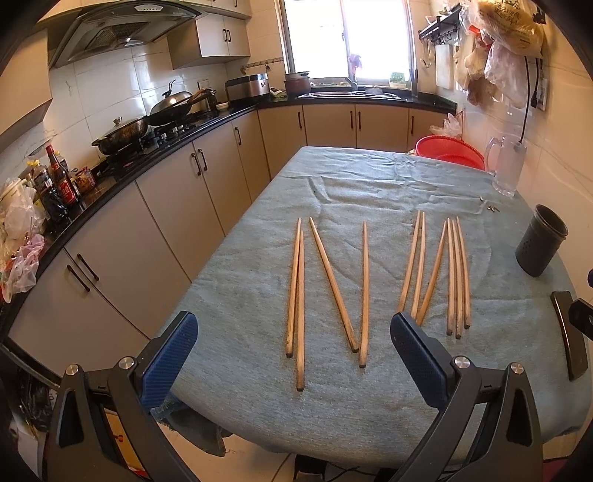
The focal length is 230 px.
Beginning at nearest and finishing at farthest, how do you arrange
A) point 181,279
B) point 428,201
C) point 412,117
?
point 428,201 < point 181,279 < point 412,117

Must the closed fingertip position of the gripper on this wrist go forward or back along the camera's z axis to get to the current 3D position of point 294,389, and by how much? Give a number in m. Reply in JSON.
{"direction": "forward", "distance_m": 0.058}

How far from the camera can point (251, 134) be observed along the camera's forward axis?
1492 mm

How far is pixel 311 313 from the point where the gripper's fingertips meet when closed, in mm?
133

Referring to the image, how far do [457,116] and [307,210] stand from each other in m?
1.406

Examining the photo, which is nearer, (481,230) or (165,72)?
(481,230)

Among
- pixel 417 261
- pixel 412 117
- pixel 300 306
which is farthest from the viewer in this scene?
pixel 412 117

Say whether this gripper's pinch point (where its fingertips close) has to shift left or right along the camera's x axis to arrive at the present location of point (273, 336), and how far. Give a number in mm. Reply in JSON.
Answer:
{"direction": "left", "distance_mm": 22}

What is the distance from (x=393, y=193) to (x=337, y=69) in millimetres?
1917

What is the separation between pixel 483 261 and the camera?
27.1 centimetres

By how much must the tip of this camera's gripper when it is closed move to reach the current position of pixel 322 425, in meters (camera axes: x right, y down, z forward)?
(0.025, 0.125, 0.027)

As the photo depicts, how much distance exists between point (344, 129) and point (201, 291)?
1.511 metres

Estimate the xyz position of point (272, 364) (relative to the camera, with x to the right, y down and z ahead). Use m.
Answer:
(-0.022, 0.120, 0.212)

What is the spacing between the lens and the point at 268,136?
1623mm

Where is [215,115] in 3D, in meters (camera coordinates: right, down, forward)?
(-0.555, -0.929, 1.342)

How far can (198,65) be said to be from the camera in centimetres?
136.4

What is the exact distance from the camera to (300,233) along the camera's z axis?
362 mm

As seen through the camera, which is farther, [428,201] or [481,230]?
[428,201]

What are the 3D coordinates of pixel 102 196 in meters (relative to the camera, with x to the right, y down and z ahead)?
(-0.677, -0.181, 0.578)

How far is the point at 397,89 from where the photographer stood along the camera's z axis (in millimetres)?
1455

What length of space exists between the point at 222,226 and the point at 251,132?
28.68 inches

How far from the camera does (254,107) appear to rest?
4.725ft

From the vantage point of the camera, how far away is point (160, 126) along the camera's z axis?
107.7cm

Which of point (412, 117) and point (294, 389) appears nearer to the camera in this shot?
point (294, 389)

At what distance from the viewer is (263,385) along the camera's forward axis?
0.194m

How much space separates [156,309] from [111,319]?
261 mm

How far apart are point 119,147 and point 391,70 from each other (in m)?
2.089
